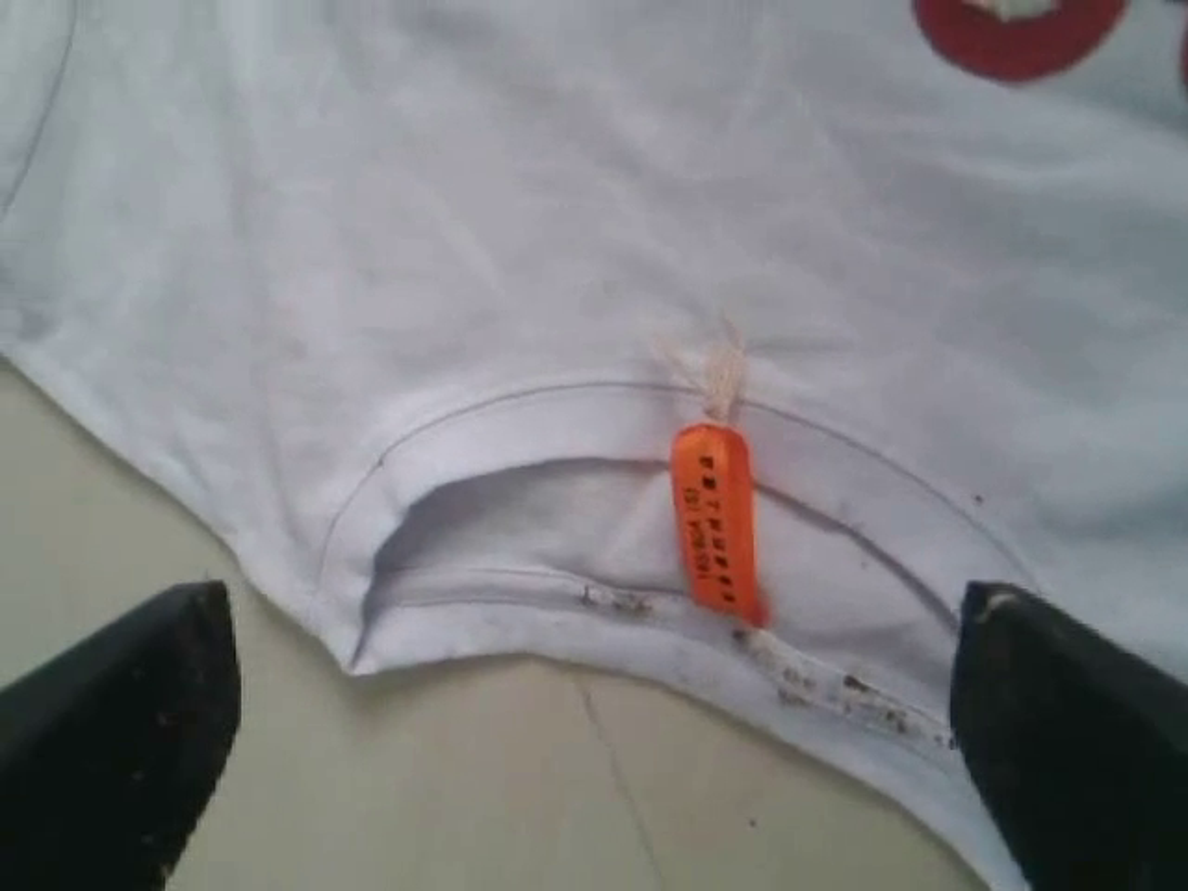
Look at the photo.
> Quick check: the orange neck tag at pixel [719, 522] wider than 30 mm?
no
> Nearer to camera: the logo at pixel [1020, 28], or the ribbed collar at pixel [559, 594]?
the logo
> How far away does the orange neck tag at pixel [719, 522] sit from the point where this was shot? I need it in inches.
8.1 in
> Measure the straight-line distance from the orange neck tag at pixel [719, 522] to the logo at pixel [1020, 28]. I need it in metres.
0.117 m
